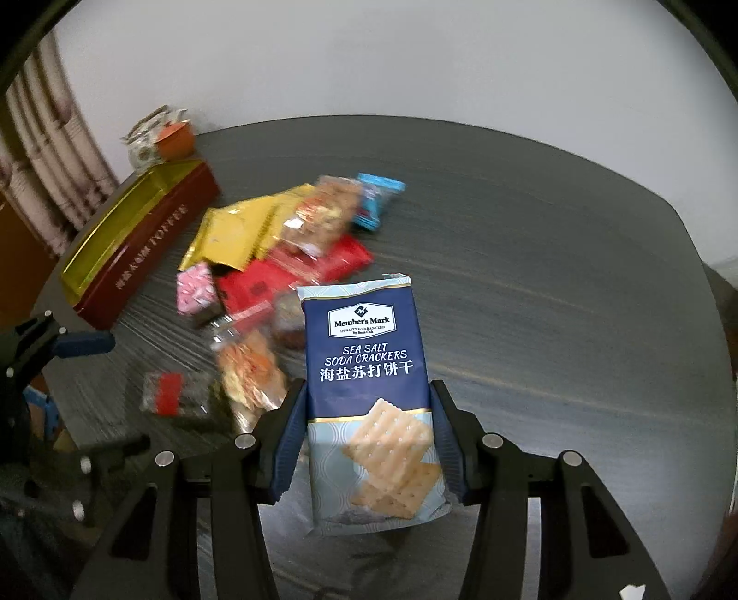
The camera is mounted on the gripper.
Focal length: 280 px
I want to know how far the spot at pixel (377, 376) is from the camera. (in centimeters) ~11.1 cm.
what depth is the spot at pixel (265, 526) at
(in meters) ~0.124 m.
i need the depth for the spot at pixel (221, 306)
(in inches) ~7.8 in.
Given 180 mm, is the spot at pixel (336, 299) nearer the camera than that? Yes.
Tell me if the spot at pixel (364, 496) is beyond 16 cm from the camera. No.
